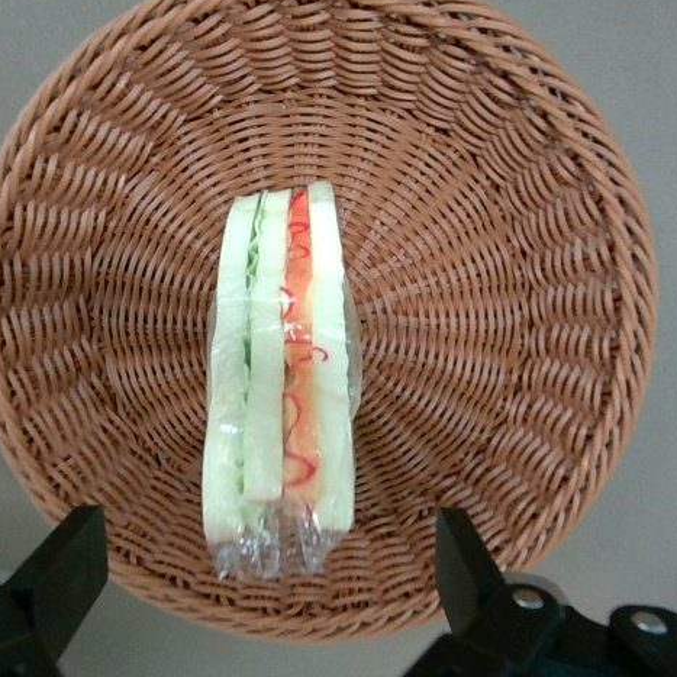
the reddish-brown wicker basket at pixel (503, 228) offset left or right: Right: 10.2cm.
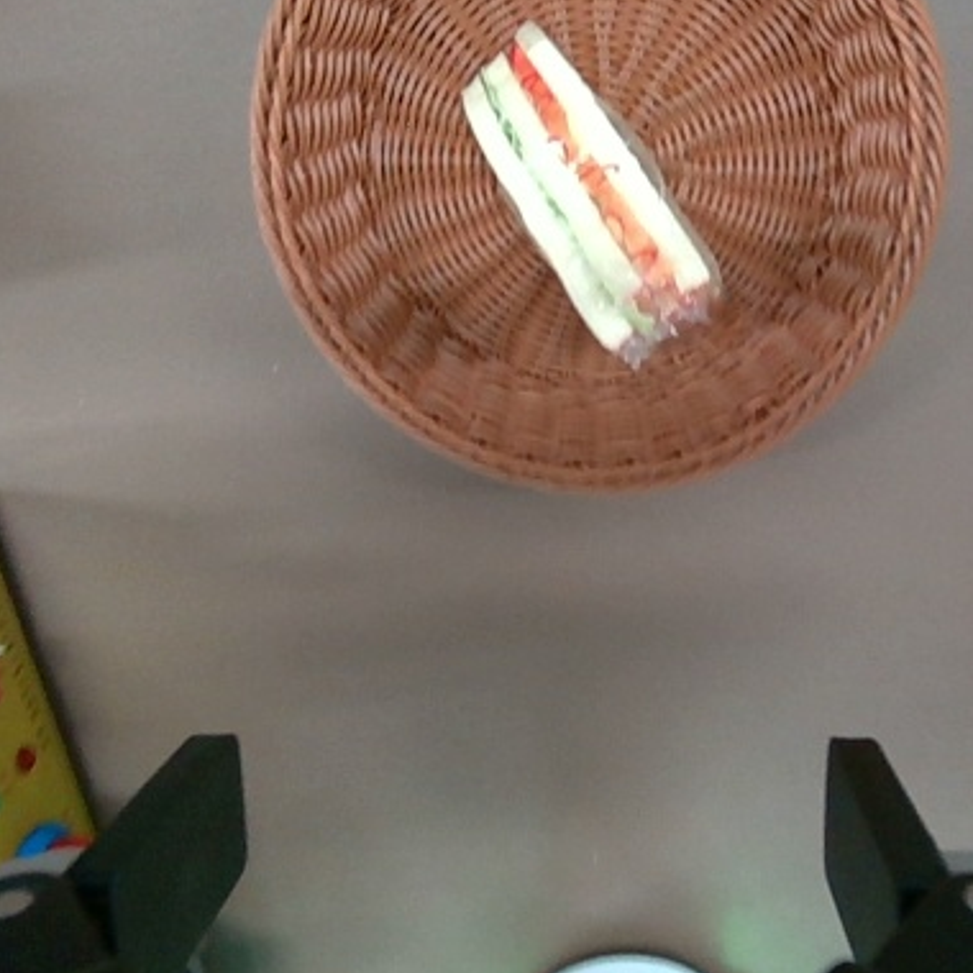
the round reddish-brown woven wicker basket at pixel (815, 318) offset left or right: Right: 10.7cm.
